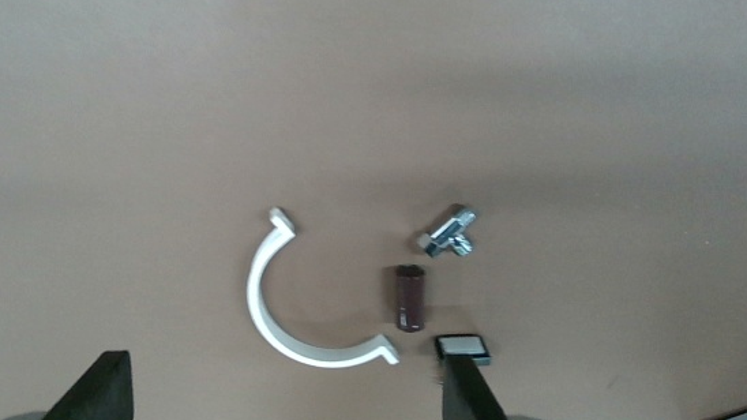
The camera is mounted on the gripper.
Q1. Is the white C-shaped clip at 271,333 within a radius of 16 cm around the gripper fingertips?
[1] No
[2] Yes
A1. [1]

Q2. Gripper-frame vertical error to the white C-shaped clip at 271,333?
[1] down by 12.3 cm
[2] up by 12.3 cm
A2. [1]

